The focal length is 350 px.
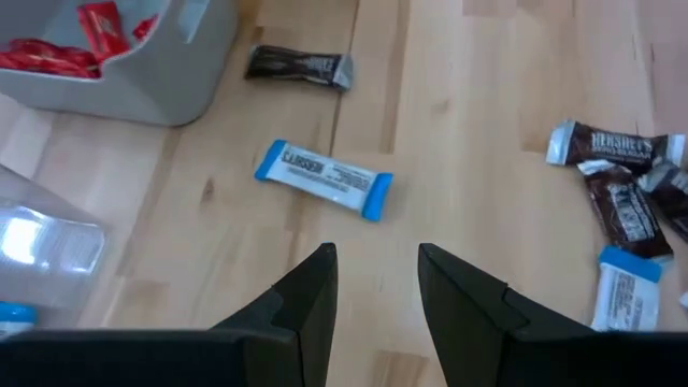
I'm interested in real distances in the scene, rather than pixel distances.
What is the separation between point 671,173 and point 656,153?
0.057 feet

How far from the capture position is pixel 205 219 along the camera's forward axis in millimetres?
242

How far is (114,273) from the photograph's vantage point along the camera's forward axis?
23.3 cm

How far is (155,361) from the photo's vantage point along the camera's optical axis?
0.036 m

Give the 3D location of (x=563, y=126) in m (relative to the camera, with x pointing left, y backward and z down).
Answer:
(-0.147, -0.234, -0.048)

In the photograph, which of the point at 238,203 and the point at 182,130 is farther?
the point at 182,130

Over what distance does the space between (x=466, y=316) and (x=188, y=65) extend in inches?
9.41

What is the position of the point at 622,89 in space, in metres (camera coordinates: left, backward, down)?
(-0.201, -0.251, -0.078)

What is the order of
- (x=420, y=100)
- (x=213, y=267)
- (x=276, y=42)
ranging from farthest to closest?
(x=276, y=42) → (x=420, y=100) → (x=213, y=267)

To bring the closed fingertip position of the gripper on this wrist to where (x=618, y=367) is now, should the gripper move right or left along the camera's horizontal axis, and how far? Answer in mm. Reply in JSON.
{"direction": "right", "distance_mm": 19}

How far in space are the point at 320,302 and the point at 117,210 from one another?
23.8 centimetres

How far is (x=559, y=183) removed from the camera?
23.1 cm

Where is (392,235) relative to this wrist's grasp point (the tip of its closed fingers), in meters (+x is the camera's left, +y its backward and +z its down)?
(-0.020, -0.118, 0.007)

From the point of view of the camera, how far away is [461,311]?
7.5cm

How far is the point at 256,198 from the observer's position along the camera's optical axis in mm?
244

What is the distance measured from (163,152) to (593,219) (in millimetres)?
304

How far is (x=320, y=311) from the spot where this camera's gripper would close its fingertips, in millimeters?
40

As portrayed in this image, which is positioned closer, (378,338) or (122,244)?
(378,338)

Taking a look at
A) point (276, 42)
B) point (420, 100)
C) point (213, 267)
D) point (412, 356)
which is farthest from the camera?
point (276, 42)

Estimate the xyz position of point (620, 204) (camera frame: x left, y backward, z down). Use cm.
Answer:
(-16.6, -20.9, 0.5)

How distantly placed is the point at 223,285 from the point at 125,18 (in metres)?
0.263

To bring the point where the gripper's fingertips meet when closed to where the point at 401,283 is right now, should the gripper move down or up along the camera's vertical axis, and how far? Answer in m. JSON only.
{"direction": "down", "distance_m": 0.035}

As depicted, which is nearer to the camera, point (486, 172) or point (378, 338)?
point (378, 338)

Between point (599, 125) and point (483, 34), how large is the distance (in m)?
0.111

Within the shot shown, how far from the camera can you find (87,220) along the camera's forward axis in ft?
0.816

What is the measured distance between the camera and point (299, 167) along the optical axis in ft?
0.779

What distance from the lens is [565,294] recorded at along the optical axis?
8.14 inches
